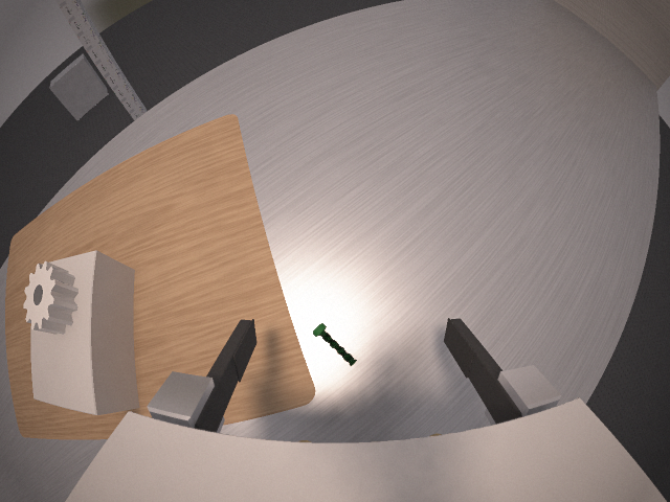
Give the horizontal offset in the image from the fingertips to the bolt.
Left 0.010 metres.
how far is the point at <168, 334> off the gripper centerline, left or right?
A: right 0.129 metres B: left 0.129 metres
B: left 0.129 metres
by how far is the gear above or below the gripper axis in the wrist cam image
Up 0.019 metres.
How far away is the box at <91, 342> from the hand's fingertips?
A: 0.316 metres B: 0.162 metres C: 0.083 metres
B: 0.162 metres
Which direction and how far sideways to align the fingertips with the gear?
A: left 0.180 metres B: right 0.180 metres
A: left 0.180 metres
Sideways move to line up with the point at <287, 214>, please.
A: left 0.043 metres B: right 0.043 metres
A: left 0.043 metres
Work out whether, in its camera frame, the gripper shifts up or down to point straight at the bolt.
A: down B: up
A: down
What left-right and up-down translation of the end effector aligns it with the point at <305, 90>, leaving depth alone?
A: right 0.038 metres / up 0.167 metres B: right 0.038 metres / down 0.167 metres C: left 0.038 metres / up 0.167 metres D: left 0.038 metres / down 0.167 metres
C: left 0.038 metres / up 0.167 metres
